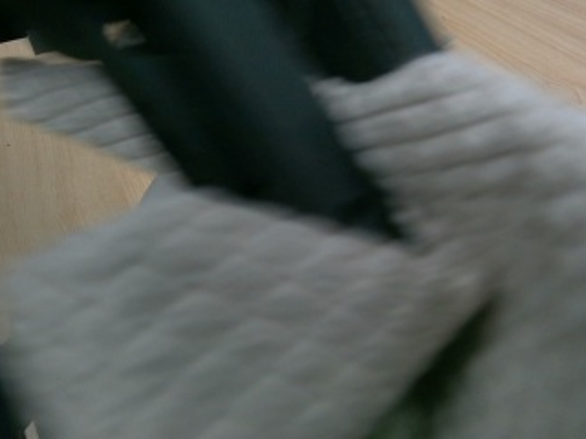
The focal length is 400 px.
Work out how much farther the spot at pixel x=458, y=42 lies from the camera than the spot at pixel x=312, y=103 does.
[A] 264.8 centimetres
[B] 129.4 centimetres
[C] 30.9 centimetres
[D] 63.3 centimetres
C
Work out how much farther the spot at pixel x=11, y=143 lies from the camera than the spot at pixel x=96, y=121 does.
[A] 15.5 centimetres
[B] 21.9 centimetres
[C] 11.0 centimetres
B
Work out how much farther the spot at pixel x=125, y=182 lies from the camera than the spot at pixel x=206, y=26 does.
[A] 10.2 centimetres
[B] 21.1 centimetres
B
